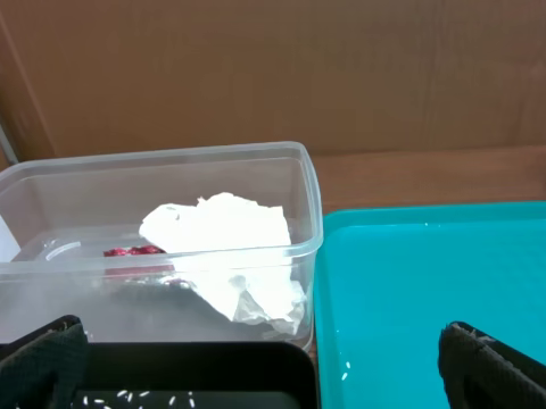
Prompt: the teal tray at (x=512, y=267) less than 66 centimetres from the end effector fingertips
Response: yep

